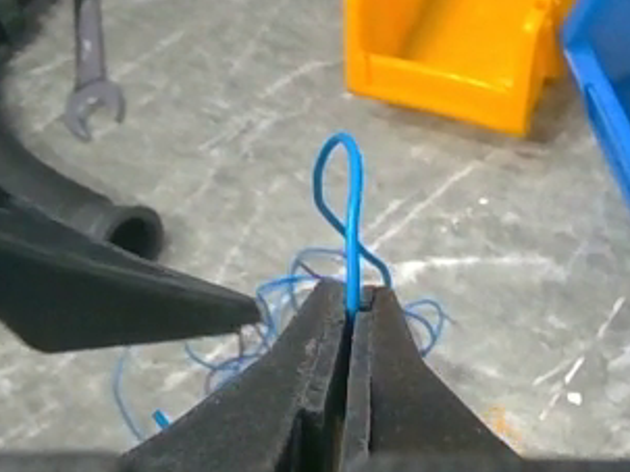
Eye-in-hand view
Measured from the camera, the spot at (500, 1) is 579 mm away.
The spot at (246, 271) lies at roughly 577 mm from the camera.
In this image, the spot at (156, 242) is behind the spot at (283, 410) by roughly 510 mm.
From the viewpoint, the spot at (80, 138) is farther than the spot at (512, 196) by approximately 134 mm.
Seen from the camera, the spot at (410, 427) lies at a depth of 85 mm.
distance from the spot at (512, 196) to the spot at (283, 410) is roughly 459 mm
